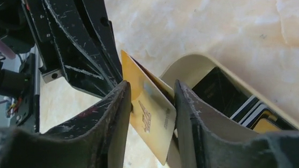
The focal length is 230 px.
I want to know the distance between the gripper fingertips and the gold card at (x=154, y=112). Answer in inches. 1.0
